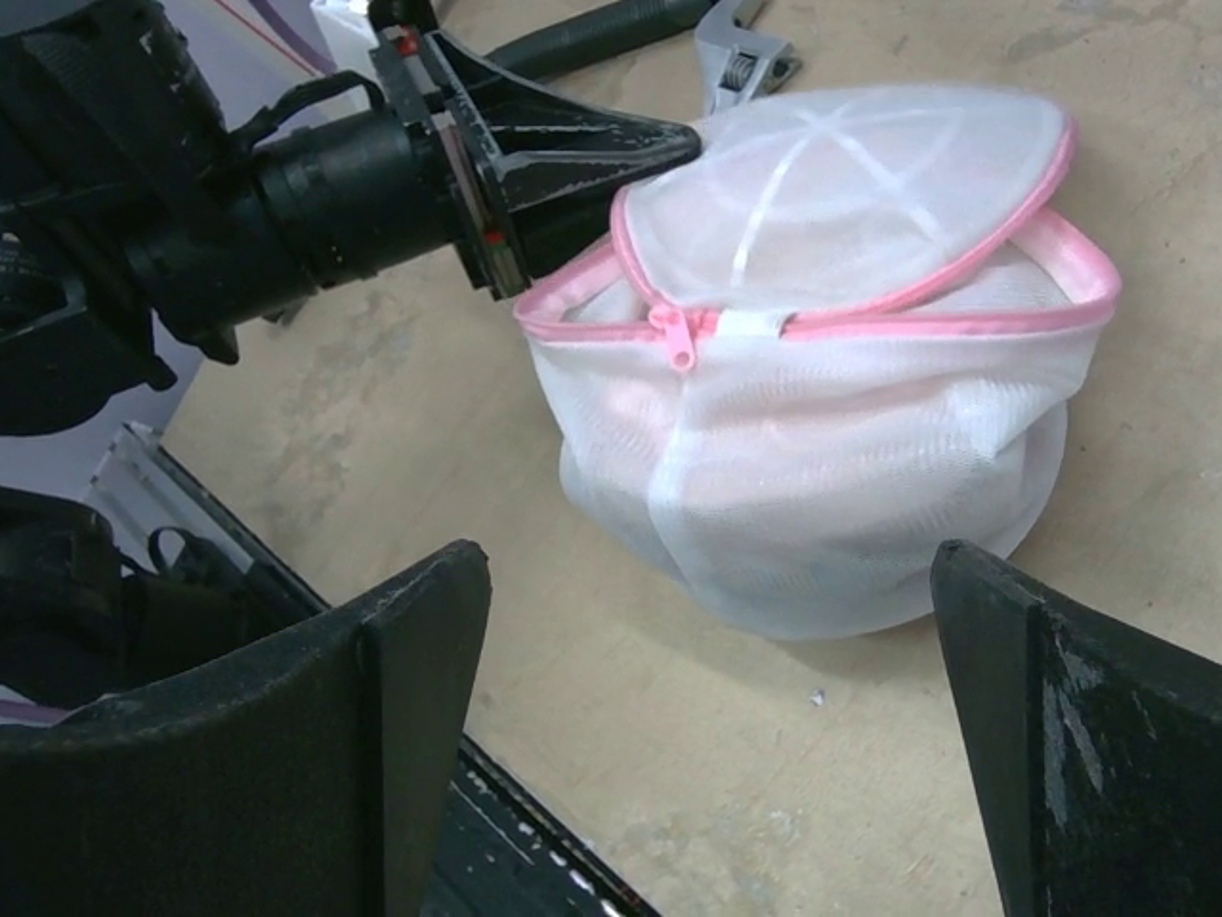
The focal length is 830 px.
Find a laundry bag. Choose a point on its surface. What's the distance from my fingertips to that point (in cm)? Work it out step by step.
Where the fingertips would meet: pixel (709, 557), depth ≈ 15.0 cm
Laundry bag: pixel (812, 342), depth ≈ 22.9 cm
Ahead = object depth − fingertip depth = 22.9 − 15.0 = 7.9 cm
Right of the fingertips ≈ 2.8 cm
Down from the fingertips ≈ -5.1 cm
Straight-line distance = √(ahead² + right² + down²) = √(7.9² + 2.8² + (-5.1)²) = 9.8 cm
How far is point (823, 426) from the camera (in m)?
0.23
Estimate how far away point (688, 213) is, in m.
0.28
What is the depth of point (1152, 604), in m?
0.25
